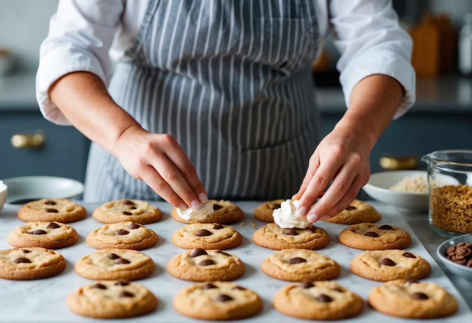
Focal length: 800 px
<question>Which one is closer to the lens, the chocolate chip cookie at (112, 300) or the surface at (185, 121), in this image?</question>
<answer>chocolate chip cookie at (112, 300)</answer>
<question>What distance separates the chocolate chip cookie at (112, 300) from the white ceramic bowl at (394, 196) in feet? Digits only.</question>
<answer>1.7</answer>
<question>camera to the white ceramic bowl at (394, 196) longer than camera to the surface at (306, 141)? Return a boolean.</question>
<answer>False</answer>
